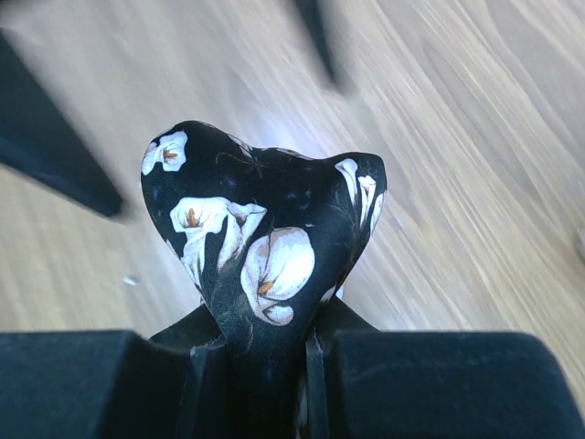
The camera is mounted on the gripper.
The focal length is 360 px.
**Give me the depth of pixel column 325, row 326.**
~8.1 centimetres

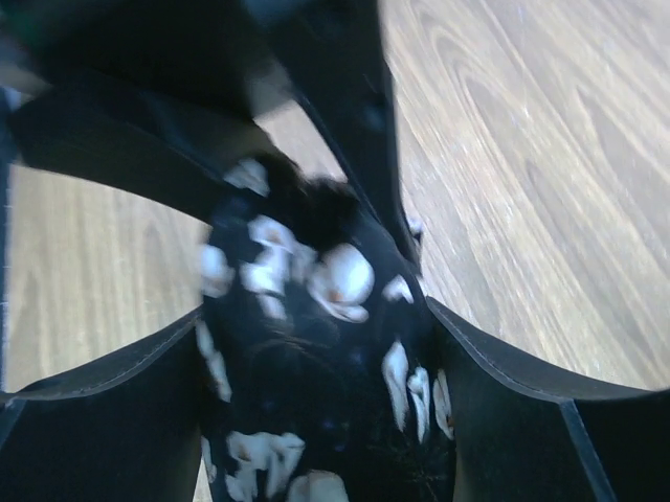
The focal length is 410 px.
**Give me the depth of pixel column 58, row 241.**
~31.1 centimetres

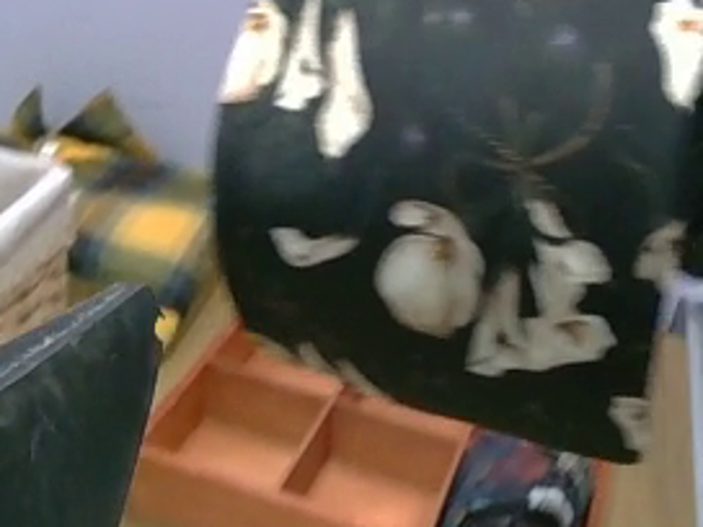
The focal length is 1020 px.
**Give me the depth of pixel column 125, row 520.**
~59.8 centimetres

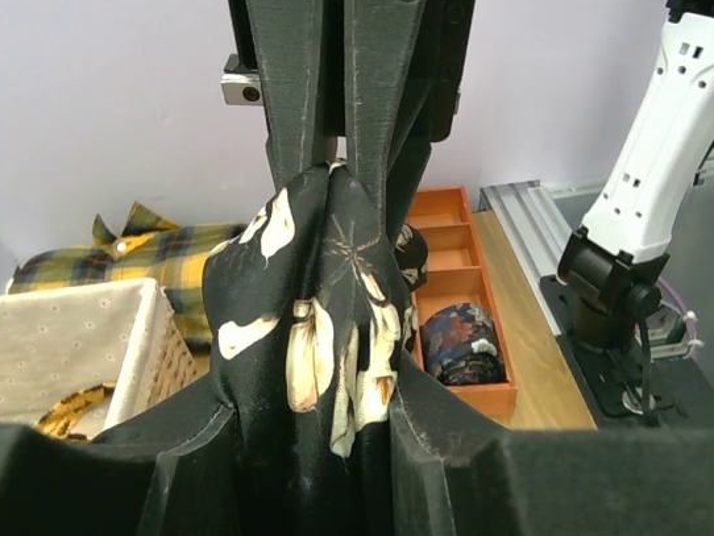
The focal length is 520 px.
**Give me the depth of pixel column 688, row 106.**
~38.9 centimetres

